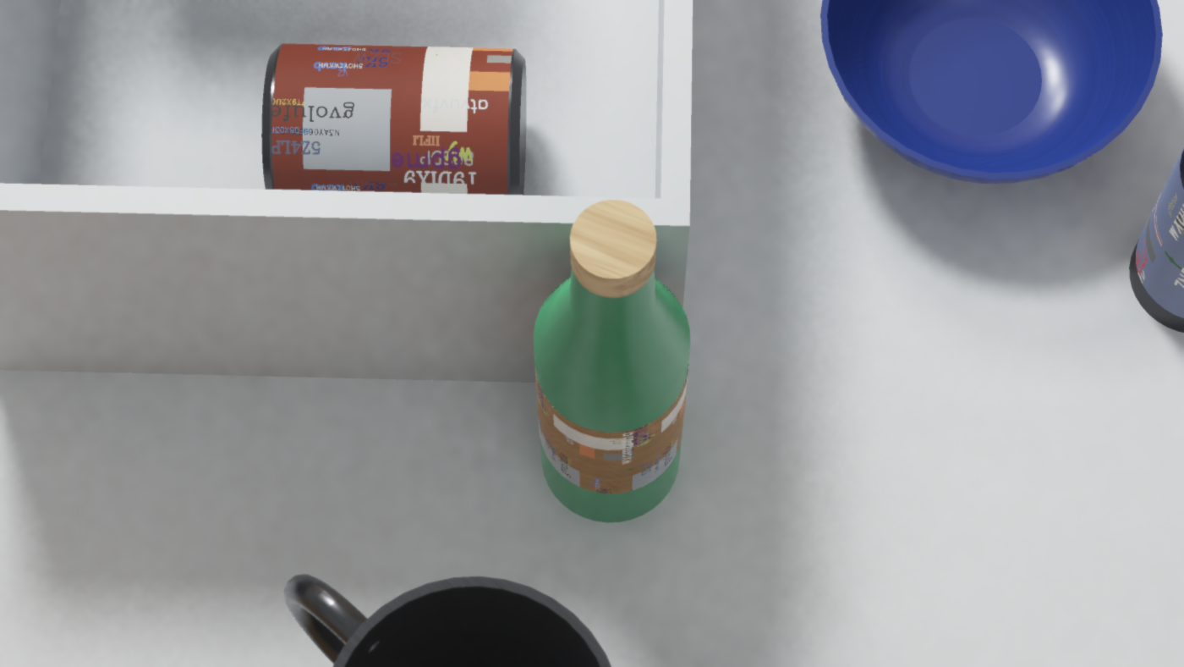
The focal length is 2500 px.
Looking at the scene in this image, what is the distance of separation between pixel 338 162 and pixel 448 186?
0.048 meters

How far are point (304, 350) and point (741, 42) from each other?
25.5 cm

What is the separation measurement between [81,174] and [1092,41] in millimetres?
462

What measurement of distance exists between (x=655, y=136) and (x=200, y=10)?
0.723 feet

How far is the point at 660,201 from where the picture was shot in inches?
36.93

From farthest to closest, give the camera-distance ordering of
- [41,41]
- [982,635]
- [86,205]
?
1. [41,41]
2. [982,635]
3. [86,205]

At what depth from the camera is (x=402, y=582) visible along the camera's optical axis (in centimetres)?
105.9

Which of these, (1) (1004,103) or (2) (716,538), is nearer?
(2) (716,538)

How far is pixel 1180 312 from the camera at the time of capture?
1084mm

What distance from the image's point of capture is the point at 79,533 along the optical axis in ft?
3.503

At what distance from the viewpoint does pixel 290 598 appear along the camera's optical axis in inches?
29.80

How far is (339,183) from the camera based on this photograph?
42.01 inches

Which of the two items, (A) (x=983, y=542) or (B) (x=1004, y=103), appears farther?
(B) (x=1004, y=103)

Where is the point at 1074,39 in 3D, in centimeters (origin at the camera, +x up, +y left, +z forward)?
(13.4, -22.1, 114.2)

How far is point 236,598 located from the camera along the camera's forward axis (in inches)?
41.61

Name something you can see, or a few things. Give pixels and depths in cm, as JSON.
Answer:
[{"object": "bottle", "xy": [611, 371], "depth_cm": 92.3}, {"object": "can", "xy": [394, 119], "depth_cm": 105.7}]

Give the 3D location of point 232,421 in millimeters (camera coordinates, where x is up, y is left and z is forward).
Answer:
(-38, 157, 1086)

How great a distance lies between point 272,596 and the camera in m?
1.057
